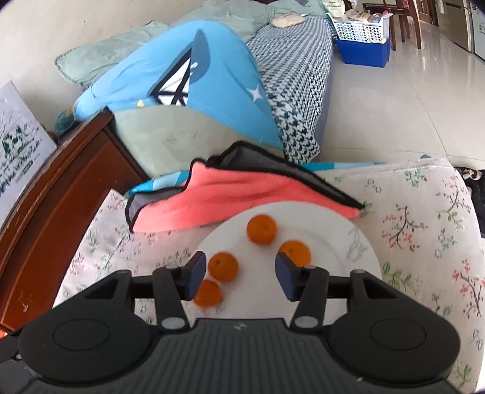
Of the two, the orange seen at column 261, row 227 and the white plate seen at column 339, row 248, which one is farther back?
the orange
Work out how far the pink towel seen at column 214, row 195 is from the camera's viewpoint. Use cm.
29.6cm
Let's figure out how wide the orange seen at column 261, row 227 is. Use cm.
3.2cm
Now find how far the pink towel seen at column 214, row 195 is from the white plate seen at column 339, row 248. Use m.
0.169m
